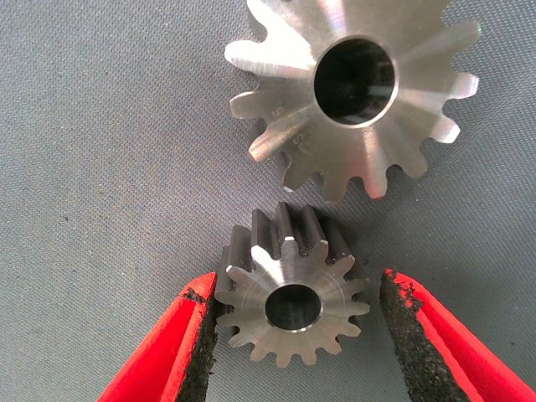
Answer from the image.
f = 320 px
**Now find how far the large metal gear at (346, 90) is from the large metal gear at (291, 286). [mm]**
56 mm

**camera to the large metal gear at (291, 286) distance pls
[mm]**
91 mm

